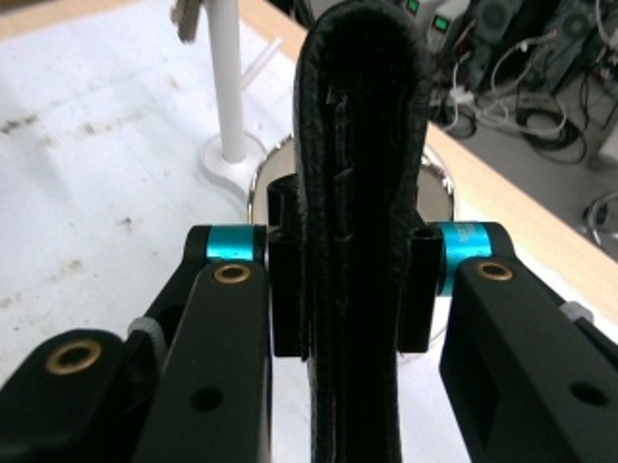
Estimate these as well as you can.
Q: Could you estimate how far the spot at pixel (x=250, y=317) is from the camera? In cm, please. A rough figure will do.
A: The spot at pixel (x=250, y=317) sits about 7cm away.
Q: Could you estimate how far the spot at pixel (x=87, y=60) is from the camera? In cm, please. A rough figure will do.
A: Close to 45cm.
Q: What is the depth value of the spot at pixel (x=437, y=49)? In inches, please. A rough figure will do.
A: Roughly 62in.
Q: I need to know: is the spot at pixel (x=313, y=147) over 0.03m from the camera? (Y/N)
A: Y
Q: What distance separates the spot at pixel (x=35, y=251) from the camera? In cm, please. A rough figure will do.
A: The camera is 32cm from the spot at pixel (x=35, y=251).
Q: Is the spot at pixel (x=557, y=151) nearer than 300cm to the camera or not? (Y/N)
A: Y
